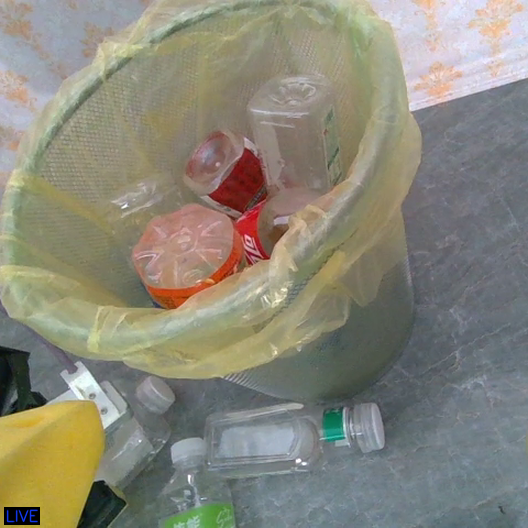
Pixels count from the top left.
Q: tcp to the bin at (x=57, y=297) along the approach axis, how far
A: 5.0 in
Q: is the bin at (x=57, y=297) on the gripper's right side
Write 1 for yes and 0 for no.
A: 0
